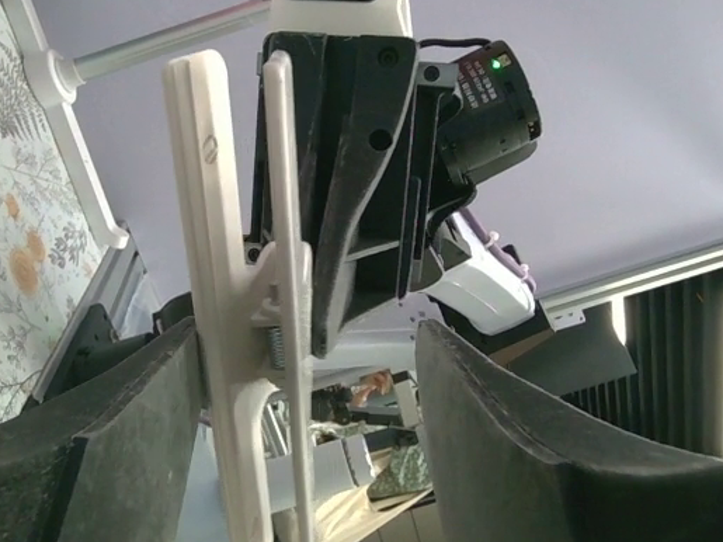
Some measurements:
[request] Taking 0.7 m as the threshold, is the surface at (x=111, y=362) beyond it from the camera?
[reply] Nope.
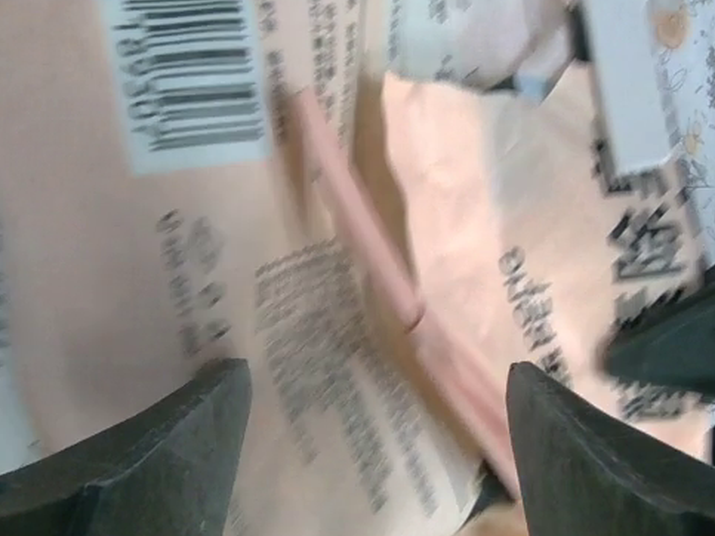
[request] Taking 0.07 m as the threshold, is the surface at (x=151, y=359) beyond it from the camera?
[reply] Yep.
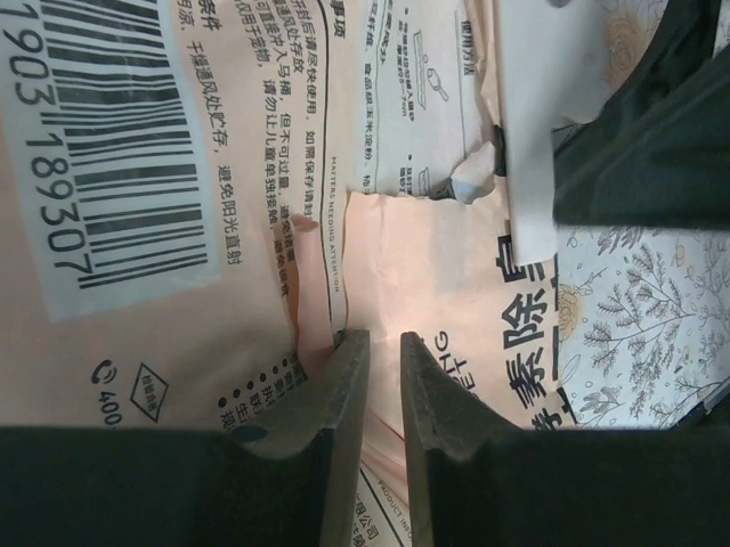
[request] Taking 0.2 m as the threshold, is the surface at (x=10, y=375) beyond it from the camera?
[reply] Nope.
